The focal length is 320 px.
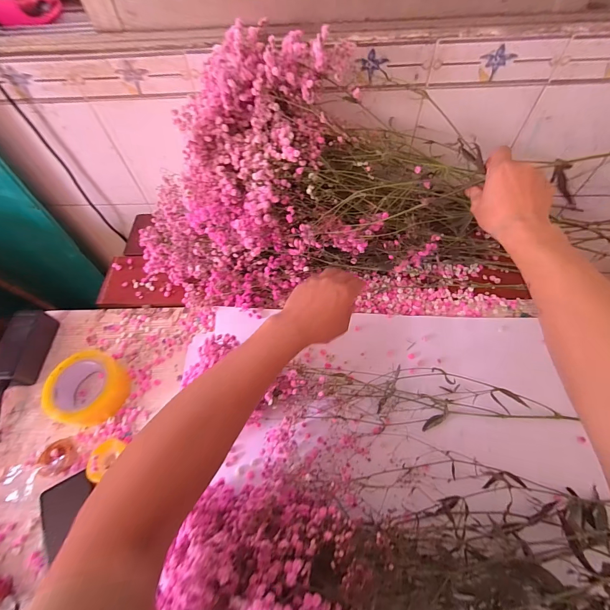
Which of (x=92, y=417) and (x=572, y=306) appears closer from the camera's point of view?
(x=572, y=306)

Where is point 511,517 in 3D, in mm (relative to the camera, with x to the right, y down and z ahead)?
(271, 279, 424)

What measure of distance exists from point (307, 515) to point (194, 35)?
0.72 meters

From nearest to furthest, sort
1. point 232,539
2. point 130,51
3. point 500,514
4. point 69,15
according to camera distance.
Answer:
point 232,539
point 500,514
point 130,51
point 69,15

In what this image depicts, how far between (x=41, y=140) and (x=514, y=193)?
849mm

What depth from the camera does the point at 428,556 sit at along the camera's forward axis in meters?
0.39

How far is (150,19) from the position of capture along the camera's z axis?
19.91 inches

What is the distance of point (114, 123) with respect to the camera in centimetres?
63.5

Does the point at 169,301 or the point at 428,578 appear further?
the point at 169,301

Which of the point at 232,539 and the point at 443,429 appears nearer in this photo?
the point at 232,539

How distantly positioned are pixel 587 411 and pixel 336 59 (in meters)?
0.53

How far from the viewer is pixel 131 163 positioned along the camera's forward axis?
708 mm

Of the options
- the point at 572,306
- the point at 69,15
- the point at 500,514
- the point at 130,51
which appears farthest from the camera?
the point at 69,15

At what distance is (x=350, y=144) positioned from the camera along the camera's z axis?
546mm

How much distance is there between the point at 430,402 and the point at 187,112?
60.7 centimetres

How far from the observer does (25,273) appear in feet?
3.32

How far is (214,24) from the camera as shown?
0.50 m

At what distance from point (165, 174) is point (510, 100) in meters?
0.67

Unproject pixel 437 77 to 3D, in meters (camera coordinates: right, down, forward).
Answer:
(0.224, -0.384, 0.544)

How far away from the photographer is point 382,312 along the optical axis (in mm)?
605

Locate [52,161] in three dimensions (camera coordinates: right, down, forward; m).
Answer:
(-0.542, -0.309, 0.693)

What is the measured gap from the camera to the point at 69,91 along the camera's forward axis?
577 millimetres

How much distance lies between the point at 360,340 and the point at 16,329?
1.999 feet
